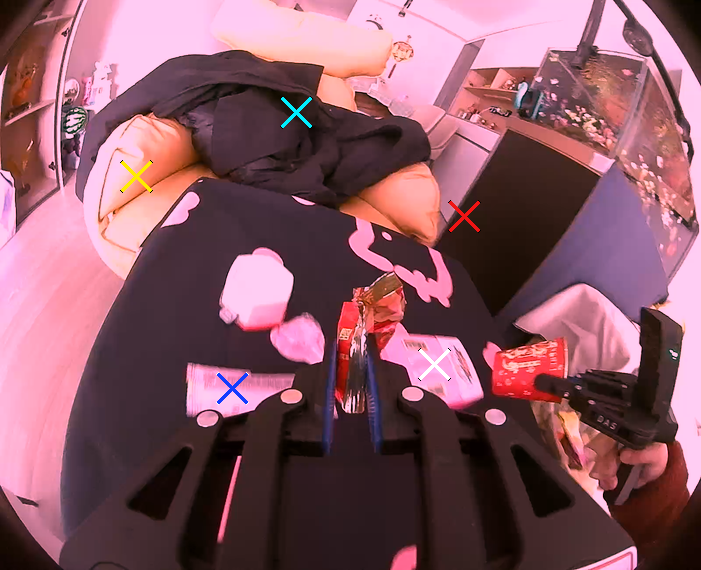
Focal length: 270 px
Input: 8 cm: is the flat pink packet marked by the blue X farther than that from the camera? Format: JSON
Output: {"result": true}
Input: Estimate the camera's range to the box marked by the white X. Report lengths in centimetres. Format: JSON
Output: {"result_cm": 22.6}
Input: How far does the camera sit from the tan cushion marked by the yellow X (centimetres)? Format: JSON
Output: {"result_cm": 30.7}
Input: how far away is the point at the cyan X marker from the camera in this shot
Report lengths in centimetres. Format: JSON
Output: {"result_cm": 47.8}
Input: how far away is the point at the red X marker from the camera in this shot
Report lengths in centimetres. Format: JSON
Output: {"result_cm": 83.8}
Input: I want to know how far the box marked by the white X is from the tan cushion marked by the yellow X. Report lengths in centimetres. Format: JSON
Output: {"result_cm": 48.9}
